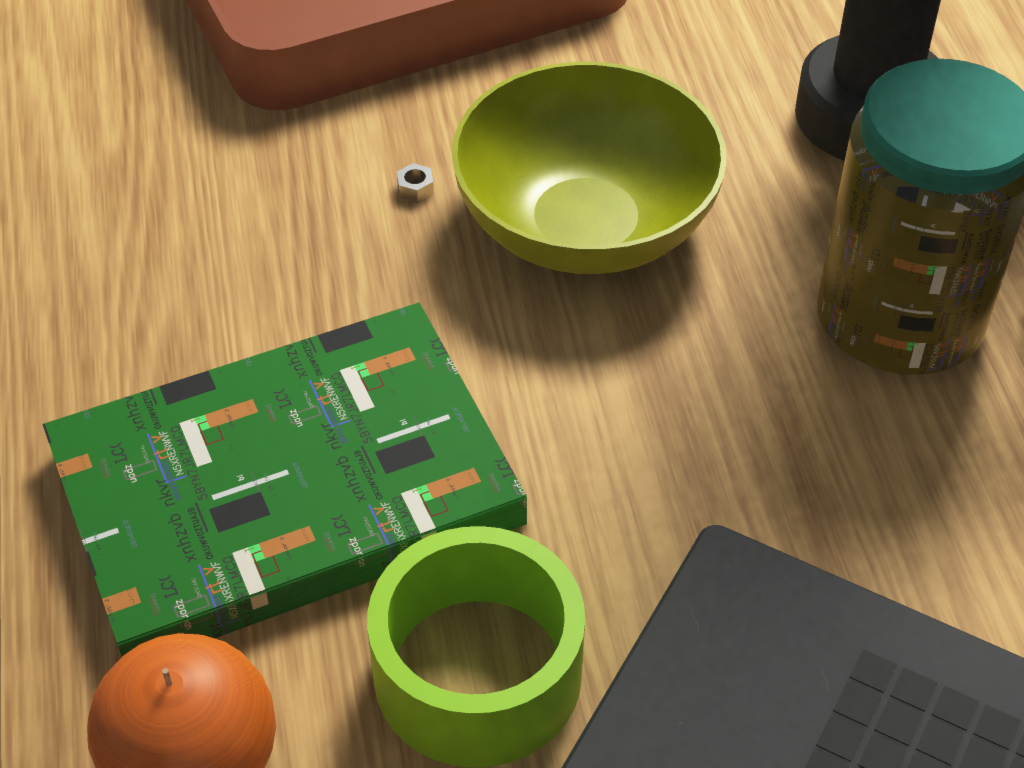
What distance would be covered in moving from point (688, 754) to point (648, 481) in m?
0.154

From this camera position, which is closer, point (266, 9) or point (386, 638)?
point (386, 638)

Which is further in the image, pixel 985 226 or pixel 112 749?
pixel 985 226

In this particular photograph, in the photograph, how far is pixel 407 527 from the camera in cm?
79.8

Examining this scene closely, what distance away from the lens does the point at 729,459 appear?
851 millimetres

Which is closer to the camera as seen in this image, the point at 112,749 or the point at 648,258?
the point at 112,749

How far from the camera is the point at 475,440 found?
83.0cm

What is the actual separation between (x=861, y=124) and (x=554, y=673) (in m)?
0.299

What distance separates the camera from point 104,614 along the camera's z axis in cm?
79.4

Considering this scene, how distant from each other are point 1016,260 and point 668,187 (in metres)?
0.194

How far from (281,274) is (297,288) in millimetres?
14

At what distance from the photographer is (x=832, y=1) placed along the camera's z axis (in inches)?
42.58

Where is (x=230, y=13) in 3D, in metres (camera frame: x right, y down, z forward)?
(-0.175, -0.231, 1.070)

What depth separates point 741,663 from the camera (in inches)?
30.06

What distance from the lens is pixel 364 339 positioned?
0.872 metres

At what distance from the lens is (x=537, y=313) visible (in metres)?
0.913

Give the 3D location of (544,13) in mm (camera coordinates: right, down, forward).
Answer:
(20, -226, 1048)

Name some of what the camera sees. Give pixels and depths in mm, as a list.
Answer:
- nut (412,177): 974 mm
